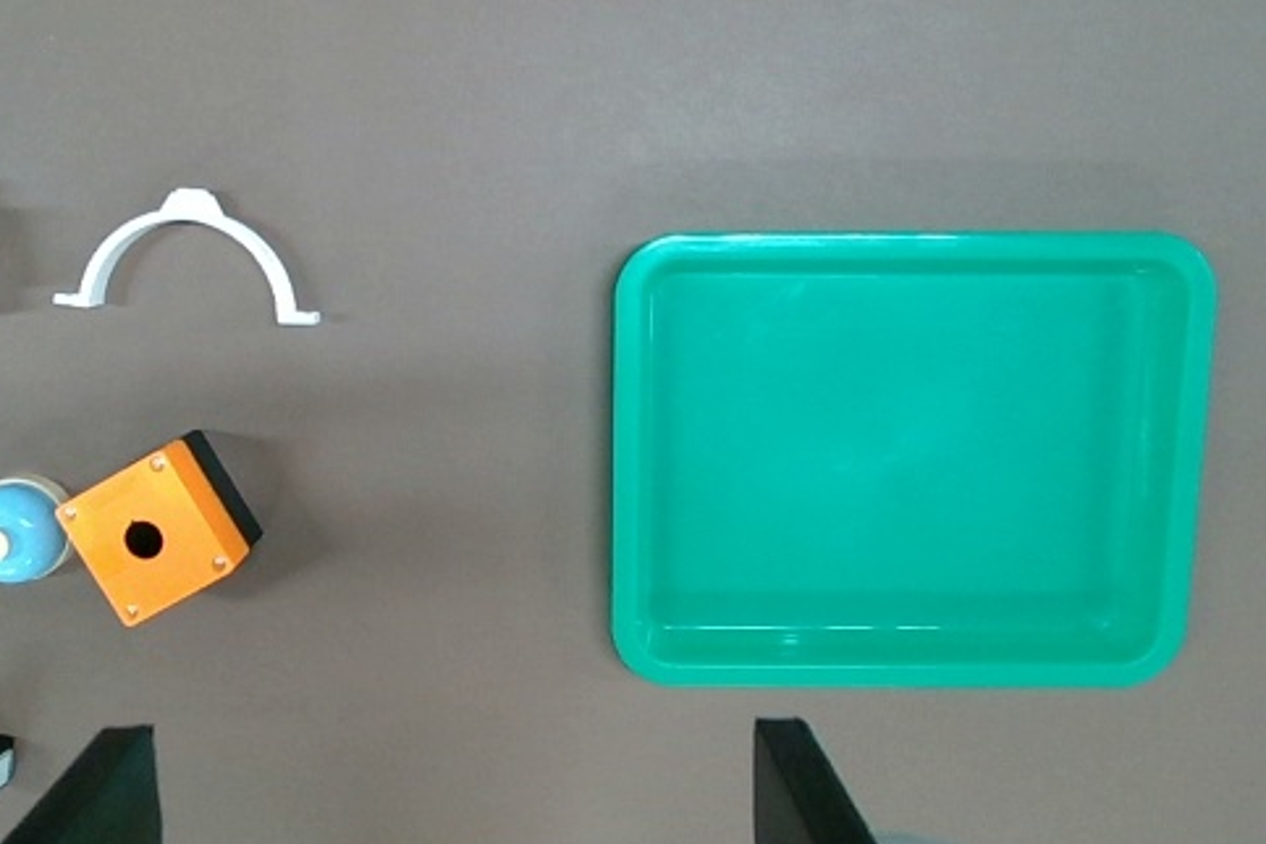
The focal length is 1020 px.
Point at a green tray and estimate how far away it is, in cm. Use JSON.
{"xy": [910, 457], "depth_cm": 59.4}
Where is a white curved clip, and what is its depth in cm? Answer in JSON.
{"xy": [187, 203], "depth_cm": 56.9}
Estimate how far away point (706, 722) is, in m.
0.622
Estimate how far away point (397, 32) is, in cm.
56.6
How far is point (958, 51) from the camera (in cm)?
55.9
